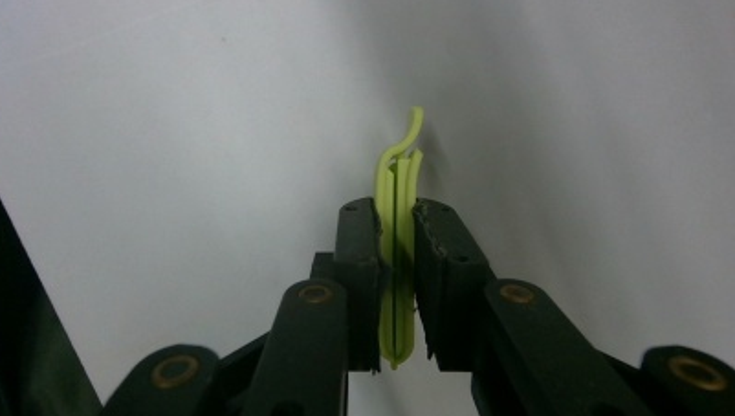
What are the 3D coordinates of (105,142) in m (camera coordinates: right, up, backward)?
(-0.081, 0.020, -0.121)

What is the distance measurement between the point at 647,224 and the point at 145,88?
0.547 feet

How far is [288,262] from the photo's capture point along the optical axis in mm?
126

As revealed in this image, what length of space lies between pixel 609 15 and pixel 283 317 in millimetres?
138

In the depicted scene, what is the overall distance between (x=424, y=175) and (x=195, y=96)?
0.248 feet

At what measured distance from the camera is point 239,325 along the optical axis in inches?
4.94

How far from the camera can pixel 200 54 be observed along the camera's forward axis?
0.122 m

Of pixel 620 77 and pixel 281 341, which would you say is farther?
pixel 620 77

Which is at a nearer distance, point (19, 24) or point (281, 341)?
point (281, 341)

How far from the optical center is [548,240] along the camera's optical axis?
13.0cm

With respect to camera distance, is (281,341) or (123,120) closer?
(281,341)

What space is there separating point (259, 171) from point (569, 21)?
0.361 feet

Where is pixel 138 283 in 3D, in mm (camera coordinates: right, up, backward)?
(-72, -24, -123)

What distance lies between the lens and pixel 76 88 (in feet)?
0.393

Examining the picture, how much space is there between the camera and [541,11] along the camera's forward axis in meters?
0.128

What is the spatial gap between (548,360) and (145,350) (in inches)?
4.72

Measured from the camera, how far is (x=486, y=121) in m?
0.128

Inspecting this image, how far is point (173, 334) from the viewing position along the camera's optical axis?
0.124m

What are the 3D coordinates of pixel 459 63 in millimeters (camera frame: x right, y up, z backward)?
(29, 46, -127)

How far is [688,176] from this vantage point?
0.132 metres

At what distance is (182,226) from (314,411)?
0.094 meters
